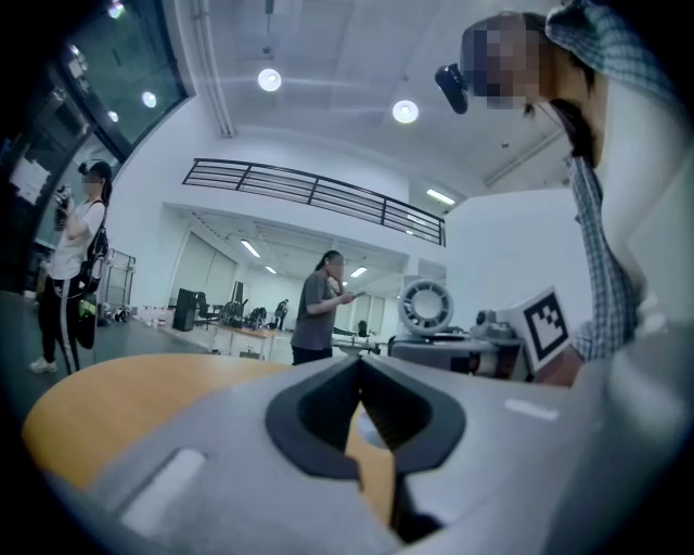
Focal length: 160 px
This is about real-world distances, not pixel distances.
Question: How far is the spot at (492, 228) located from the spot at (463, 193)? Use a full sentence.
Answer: distance from the spot at (492, 228) to the spot at (463, 193) is roughly 227.7 cm

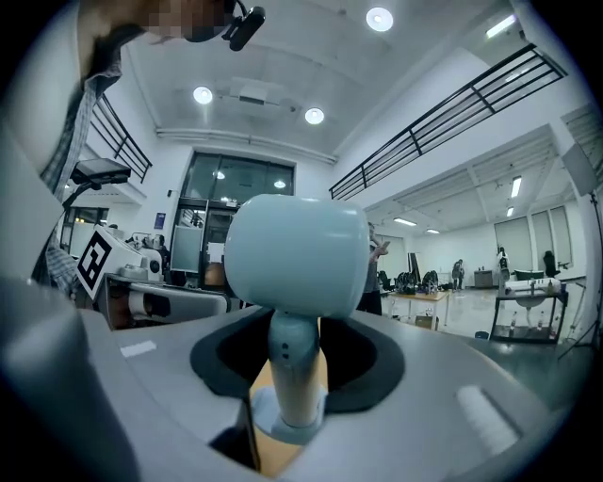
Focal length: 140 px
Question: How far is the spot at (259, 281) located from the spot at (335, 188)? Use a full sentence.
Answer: distance from the spot at (259, 281) to the spot at (335, 188) is roughly 413.7 cm

